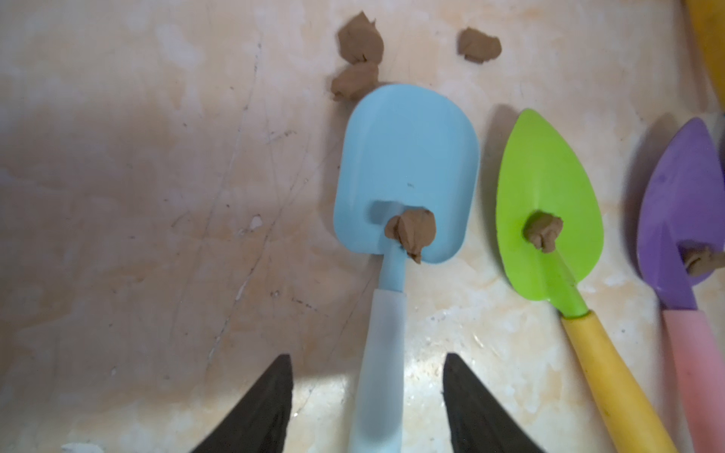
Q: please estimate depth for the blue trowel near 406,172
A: The depth of the blue trowel near 406,172 is 13.8 cm.
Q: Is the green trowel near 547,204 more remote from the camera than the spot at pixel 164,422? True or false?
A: True.
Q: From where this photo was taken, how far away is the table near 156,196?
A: The depth of the table near 156,196 is 12.5 cm.
